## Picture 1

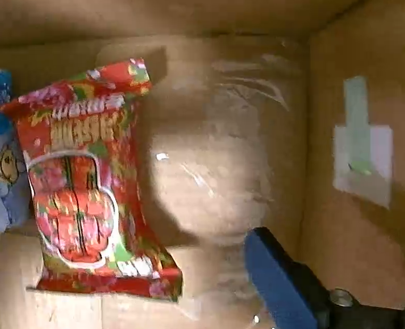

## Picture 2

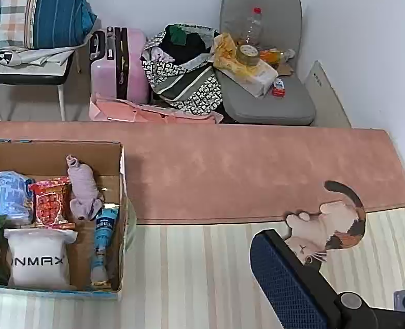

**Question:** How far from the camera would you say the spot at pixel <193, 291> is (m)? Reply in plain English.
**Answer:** Its depth is about 0.533 meters.

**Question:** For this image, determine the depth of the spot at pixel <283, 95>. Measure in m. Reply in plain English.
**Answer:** The camera is 1.309 meters from the spot at pixel <283, 95>.

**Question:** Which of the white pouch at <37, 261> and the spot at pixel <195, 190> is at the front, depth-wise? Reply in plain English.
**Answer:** I'd say the white pouch at <37, 261>.

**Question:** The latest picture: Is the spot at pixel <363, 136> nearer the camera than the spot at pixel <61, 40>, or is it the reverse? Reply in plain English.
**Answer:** That would be the spot at pixel <363, 136>.

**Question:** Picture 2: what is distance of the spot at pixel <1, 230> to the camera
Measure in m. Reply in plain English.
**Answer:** About 0.451 meters from the camera.

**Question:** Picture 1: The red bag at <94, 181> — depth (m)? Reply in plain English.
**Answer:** Around 0.144 meters.

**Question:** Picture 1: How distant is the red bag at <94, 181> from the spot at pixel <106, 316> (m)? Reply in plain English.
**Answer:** I'd say 0.092 meters.

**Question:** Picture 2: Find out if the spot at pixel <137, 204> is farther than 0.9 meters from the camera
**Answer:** No.

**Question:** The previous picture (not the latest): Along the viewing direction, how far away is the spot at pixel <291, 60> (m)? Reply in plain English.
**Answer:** Looks like 0.158 meters.

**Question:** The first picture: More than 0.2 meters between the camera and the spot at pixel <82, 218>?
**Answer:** No.

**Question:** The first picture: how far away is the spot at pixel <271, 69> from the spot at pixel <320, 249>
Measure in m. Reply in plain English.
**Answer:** About 0.095 meters, straight-line.

